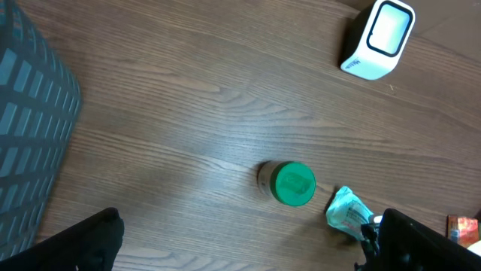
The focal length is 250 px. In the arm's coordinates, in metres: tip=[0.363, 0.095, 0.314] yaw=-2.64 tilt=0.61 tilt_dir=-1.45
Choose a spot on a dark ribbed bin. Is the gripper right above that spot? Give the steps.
Dark ribbed bin: pixel (40, 102)
Where the gripper would land: (191, 175)
Offset right in the picture ≈ -0.164 m
Offset up in the picture ≈ 0.082 m
Picture right, in the arm's axes = (cos(yaw), sin(yaw)) = (cos(-2.64), sin(-2.64)) = (-0.877, -0.481)
Picture up, in the arm's axes = (-sin(yaw), cos(yaw)) = (0.481, -0.877)
Move = offset right × picture right + offset up × picture up = -0.164 × (-0.877, -0.481) + 0.082 × (0.481, -0.877) = (0.183, 0.007) m
Goal = tip + move = (0.363, 0.095) + (0.183, 0.007) = (0.546, 0.102) m
Distance to move = √(0.183² + 0.007²) = 0.183 m
Lined up (within 0.02 m)? 0.183 ≥ 0.02, so no
